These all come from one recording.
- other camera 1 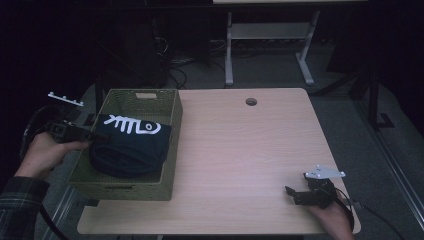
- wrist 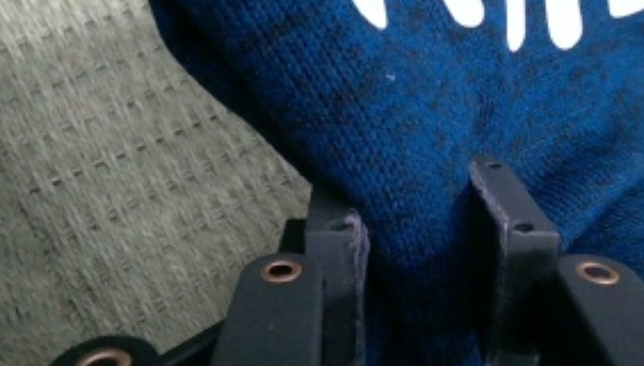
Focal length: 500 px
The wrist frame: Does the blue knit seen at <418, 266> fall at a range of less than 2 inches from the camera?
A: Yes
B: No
B
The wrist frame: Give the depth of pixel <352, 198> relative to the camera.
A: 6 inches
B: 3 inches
B
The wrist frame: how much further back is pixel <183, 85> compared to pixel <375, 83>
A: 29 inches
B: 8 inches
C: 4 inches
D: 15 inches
B
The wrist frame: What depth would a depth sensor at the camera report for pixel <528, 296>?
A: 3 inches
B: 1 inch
A
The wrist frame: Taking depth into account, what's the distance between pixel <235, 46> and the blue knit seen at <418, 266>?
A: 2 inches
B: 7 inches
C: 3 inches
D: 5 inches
A
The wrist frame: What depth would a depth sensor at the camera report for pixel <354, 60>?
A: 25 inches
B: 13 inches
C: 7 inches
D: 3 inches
D
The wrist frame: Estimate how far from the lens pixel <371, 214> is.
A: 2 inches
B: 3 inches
B
